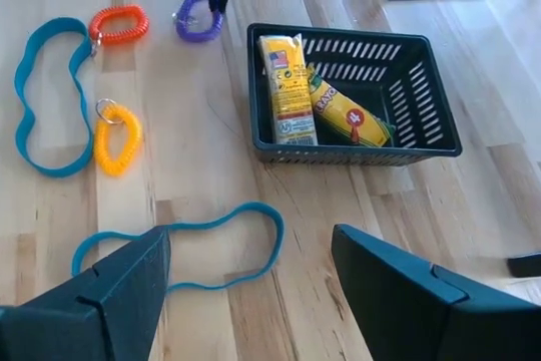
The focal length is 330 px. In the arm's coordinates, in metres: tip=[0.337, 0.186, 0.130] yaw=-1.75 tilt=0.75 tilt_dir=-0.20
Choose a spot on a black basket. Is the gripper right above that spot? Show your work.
Black basket: at (377, 65)
Spot straight below the gripper: (236, 277)
Gap right in the image ≈ 0.128 m
Gap up in the image ≈ 0.185 m
Image right, in the arm's axes = (cos(yaw), sin(yaw)) = (cos(-1.75), sin(-1.75)) = (-0.178, -0.984)
Image up, in the arm's axes = (-sin(yaw), cos(yaw)) = (0.984, -0.178)
Move = gap right × image right + gap up × image up = 0.128 × (-0.178, -0.984) + 0.185 × (0.984, -0.178) = (0.159, -0.159) m
Goal = tip + move = (0.337, 0.186) + (0.159, -0.159) = (0.496, 0.027) m
Distance to move = √(0.159² + (-0.159)²) = 0.225 m
Lined up (within 0.02 m)? 0.225 ≥ 0.02, so no
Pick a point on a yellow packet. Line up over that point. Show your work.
Yellow packet: at (282, 48)
Spot straight below the gripper: (236, 277)
Gap right in the image ≈ 0.033 m
Gap up in the image ≈ 0.165 m
Image right, in the arm's axes = (cos(yaw), sin(yaw)) = (cos(-1.75), sin(-1.75)) = (-0.178, -0.984)
Image up, in the arm's axes = (-sin(yaw), cos(yaw)) = (0.984, -0.178)
Move = gap right × image right + gap up × image up = 0.033 × (-0.178, -0.984) + 0.165 × (0.984, -0.178) = (0.156, -0.062) m
Goal = tip + move = (0.337, 0.186) + (0.156, -0.062) = (0.493, 0.124) m
Distance to move = √(0.156² + (-0.062)²) = 0.168 m
Lined up already (within 0.02 m)? 0.168 ≥ 0.02, so no
